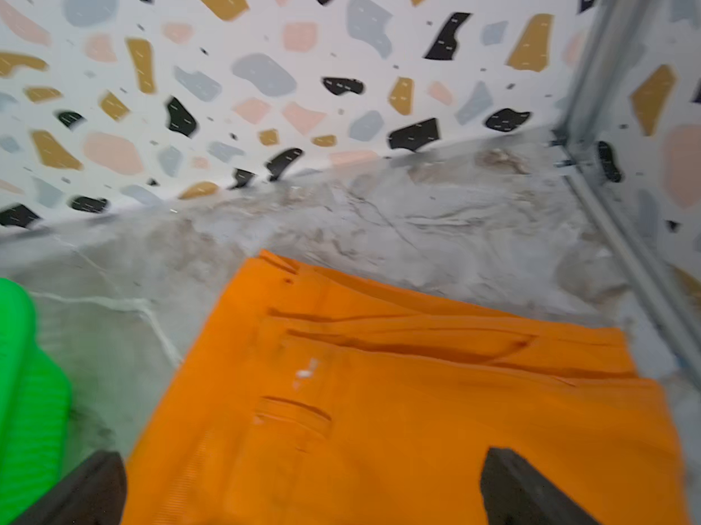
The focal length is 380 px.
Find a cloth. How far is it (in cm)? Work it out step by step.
Position in the image: (349, 389)
Edge pixels: (150, 422), (671, 422)
Size in the image = 671 - 150 = 521 px
Actual size ≈ 33.0 cm
Depth = focal length · actual size / size in the image = 380 · 33.0 / 521 = 24.1 cm
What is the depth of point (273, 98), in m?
0.380
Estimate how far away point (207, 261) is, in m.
0.386
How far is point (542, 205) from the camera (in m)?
0.346
